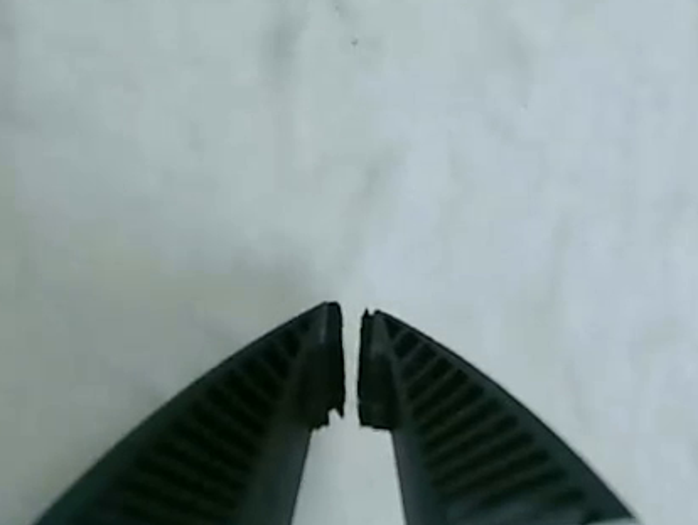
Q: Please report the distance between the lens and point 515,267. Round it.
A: Around 7 in.
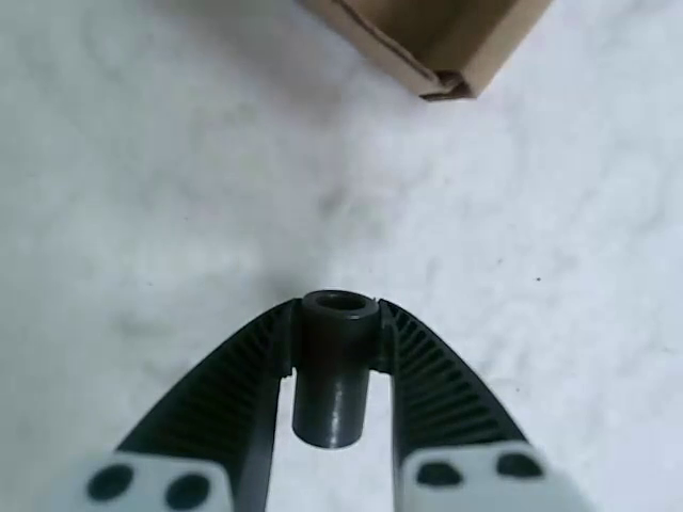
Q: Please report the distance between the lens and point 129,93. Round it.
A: Around 5 in.
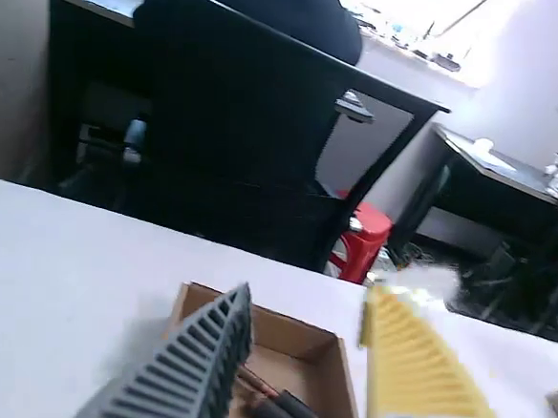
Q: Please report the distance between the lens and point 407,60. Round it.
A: Around 78 in.
